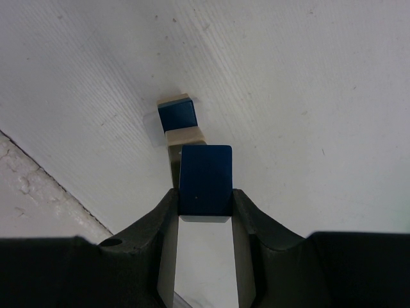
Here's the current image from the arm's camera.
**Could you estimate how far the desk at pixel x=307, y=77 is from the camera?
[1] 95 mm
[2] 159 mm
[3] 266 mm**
[3]

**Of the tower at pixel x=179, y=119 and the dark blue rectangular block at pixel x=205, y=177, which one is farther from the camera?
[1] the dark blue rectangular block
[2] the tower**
[2]

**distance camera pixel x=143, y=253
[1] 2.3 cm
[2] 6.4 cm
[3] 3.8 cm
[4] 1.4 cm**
[2]

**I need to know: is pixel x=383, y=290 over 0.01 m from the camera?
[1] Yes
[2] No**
[1]

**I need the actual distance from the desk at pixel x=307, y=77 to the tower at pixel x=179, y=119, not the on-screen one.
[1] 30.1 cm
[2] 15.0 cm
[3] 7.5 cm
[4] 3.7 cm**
[2]

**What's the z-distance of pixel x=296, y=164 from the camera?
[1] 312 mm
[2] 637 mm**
[1]

